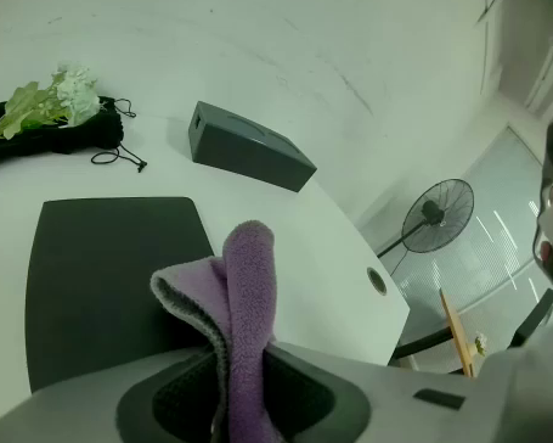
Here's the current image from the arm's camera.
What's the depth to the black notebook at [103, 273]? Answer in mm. 88 mm
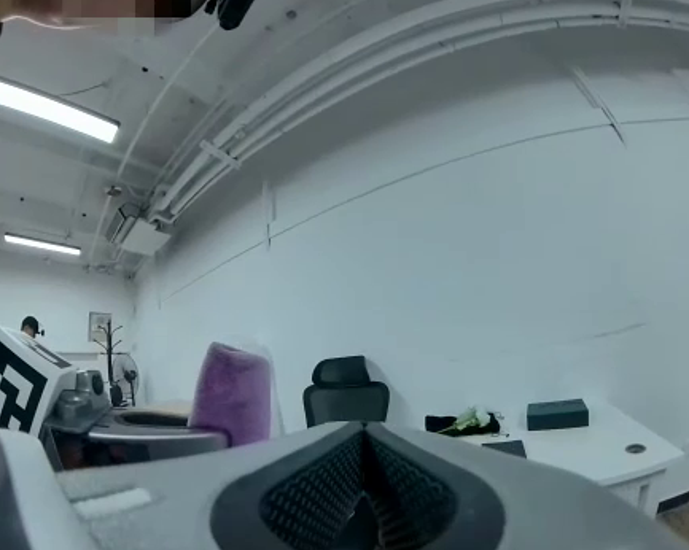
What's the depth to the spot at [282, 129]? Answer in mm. 1611 mm
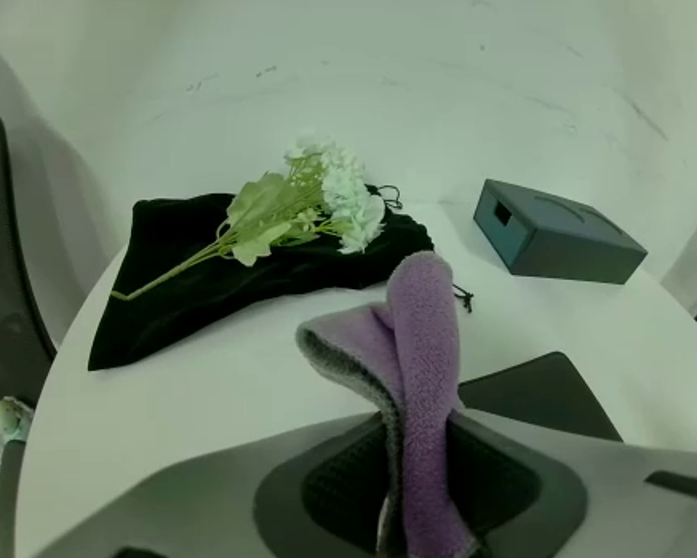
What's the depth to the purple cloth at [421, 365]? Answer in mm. 89 mm
